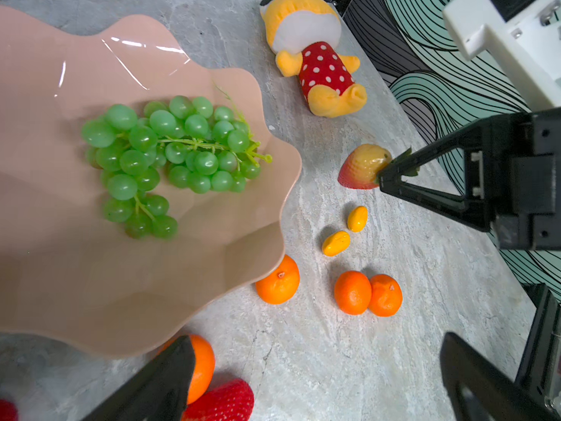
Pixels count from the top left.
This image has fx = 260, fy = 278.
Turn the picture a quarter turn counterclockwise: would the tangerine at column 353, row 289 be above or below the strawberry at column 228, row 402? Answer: above
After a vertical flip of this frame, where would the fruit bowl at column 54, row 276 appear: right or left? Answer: left
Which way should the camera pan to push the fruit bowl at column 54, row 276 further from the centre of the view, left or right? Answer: right
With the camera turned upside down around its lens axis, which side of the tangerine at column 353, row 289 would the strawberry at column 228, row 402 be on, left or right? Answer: right
